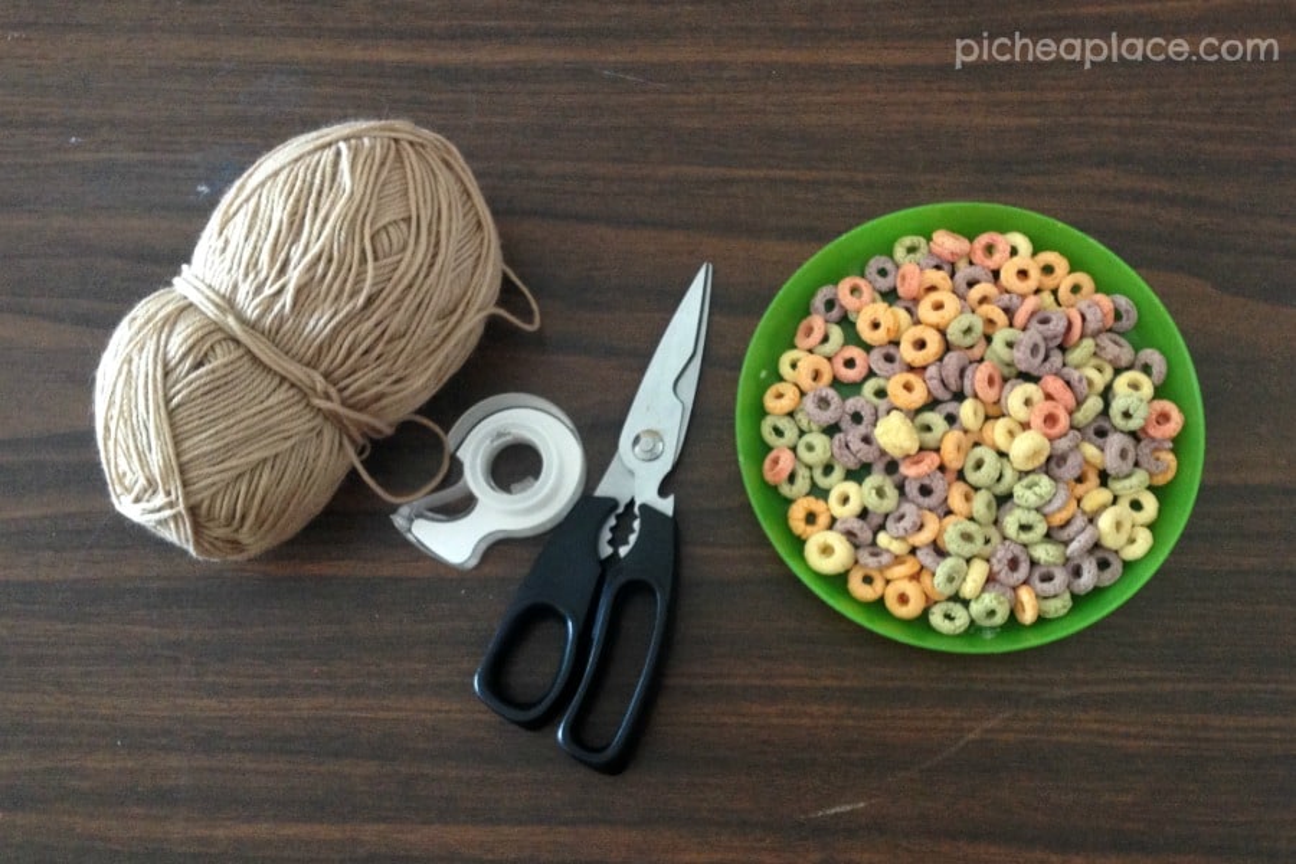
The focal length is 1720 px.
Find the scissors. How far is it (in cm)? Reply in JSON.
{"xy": [608, 566], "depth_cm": 70.9}
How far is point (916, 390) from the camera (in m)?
0.704
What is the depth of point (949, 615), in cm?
69.3
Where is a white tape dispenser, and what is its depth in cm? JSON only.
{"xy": [480, 491], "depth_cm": 71.8}
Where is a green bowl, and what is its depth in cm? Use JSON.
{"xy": [1141, 337], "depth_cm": 71.1}
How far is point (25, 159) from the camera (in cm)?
76.4
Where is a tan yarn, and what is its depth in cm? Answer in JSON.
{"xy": [298, 337], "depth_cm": 66.0}
